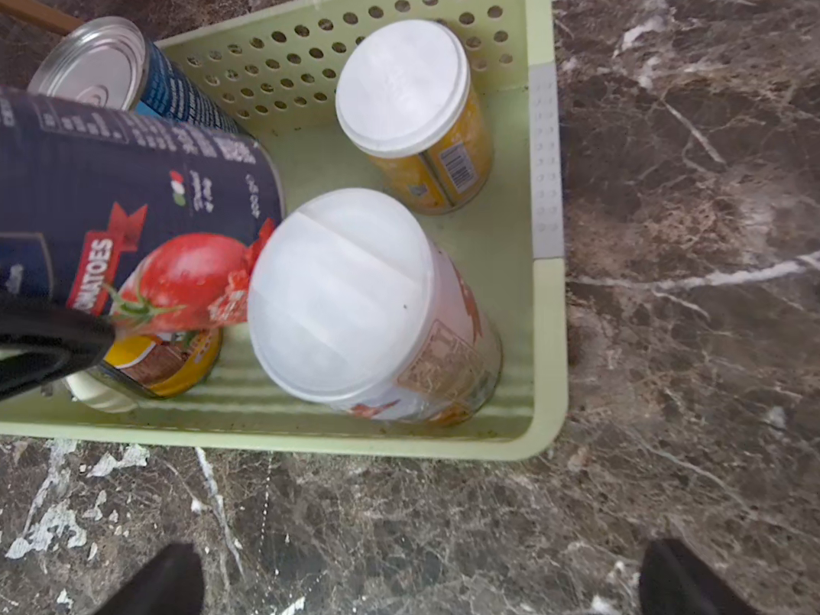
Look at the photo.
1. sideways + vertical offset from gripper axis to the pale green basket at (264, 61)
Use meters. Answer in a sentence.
The in-plane displacement from the gripper axis to the pale green basket at (264, 61) amounts to 0.092m left and 0.060m up.
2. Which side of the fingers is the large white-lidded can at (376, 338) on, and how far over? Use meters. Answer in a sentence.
The lateral shift required before the jaws line up with the large white-lidded can at (376, 338) is 0.012m left.
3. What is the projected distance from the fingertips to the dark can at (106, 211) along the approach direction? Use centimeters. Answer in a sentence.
Looking down the gripper's axis, the fingertips are behind the dark can at (106, 211) by 7.7cm.
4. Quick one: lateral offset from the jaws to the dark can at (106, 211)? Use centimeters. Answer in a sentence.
The TCP must translate sideways to align with the dark can at (106, 211), by 9.0cm left.
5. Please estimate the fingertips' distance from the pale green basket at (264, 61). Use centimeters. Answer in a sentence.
Right now, the pale green basket at (264, 61) is 28.4cm from the gripper tips.
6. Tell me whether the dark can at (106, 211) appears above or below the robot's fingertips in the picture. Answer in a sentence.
In the picture, the dark can at (106, 211) is above the robot's fingertips.
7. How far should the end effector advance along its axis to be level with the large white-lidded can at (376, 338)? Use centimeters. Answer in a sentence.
Counting only the direction the gripper points, the large white-lidded can at (376, 338) is ahead of the jaw tips by 6.8cm.
